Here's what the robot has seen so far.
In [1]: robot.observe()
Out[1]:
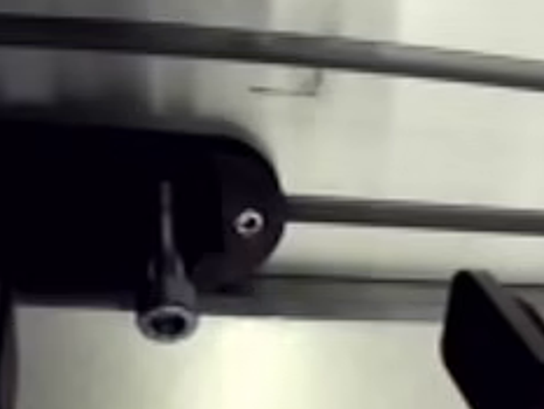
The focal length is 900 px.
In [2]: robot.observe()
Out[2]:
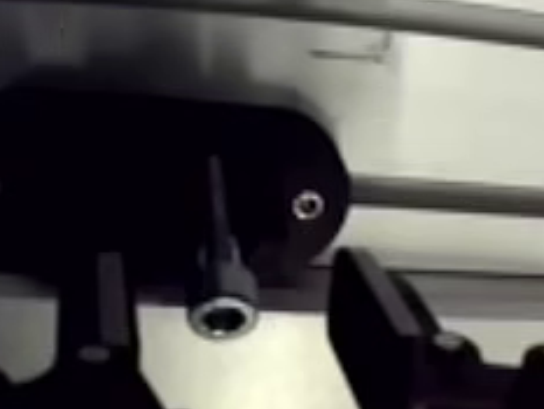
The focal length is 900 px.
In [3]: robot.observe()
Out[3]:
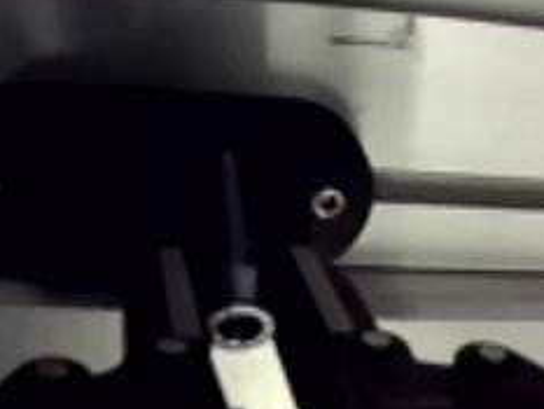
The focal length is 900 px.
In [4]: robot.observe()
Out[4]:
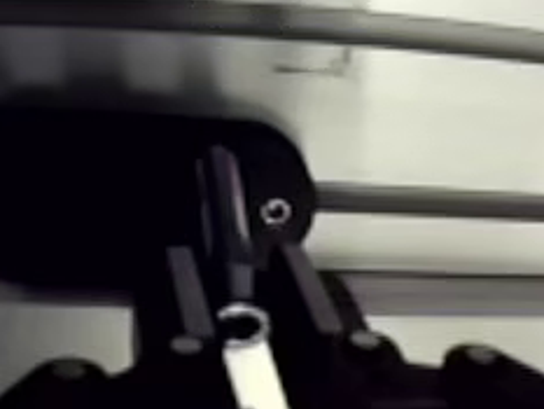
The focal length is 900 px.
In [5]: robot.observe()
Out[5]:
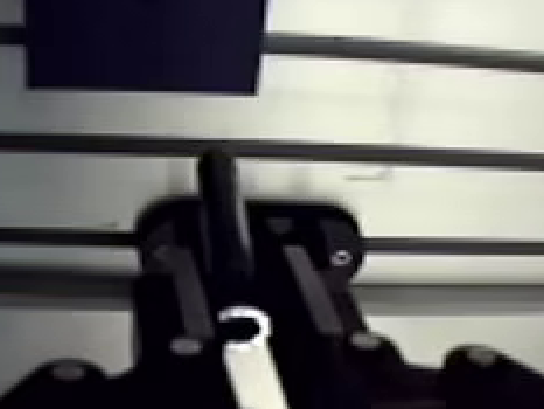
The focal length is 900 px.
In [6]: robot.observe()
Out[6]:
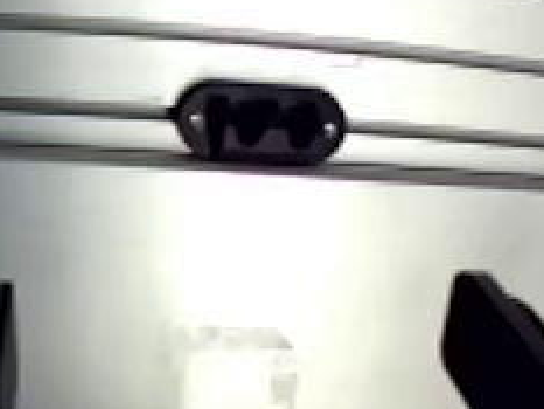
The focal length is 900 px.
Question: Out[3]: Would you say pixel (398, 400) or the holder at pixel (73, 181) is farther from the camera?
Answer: holder at pixel (73, 181)

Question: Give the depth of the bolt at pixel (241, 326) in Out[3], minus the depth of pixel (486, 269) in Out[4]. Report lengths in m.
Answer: -0.10

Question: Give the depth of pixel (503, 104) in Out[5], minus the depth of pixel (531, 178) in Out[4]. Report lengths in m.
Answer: 0.12

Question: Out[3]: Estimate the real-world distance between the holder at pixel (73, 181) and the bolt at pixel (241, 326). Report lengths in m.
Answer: 0.05

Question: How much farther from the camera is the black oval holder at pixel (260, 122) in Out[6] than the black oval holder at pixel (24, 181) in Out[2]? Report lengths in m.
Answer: 0.31

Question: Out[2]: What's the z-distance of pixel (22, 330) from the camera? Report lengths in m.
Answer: 0.24

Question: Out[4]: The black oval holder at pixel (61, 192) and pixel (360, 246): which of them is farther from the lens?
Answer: pixel (360, 246)

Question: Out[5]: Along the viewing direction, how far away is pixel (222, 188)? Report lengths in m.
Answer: 0.20

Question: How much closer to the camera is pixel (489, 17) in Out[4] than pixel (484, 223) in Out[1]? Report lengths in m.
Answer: 0.05

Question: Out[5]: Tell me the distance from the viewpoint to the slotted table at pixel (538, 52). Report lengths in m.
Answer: 0.38

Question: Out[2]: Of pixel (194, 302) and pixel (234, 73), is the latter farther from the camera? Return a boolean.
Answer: True

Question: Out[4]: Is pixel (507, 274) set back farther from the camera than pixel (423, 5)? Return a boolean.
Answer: True

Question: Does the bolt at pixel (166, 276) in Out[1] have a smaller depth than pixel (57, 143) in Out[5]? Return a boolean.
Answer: True

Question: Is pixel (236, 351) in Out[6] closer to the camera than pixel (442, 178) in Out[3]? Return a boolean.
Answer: False

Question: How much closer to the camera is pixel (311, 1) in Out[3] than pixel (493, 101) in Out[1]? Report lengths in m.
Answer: 0.06

